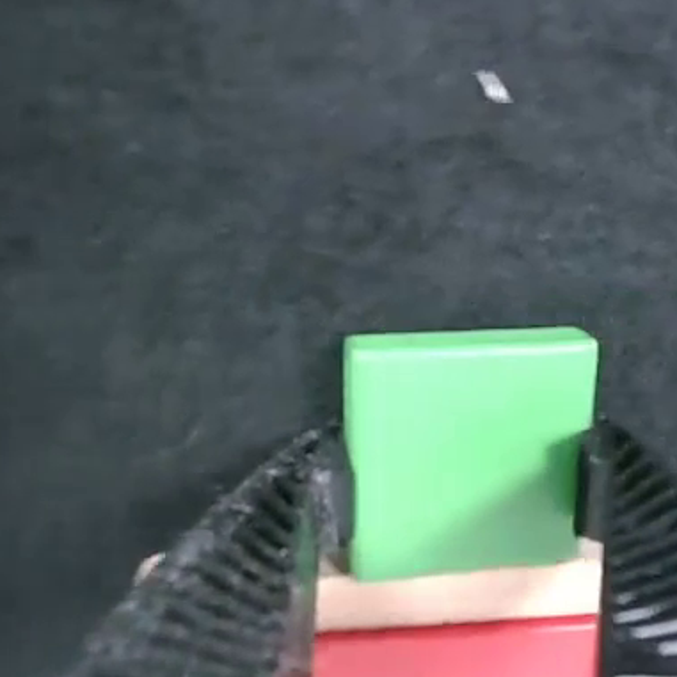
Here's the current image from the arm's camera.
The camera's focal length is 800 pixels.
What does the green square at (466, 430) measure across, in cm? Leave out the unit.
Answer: 3.4
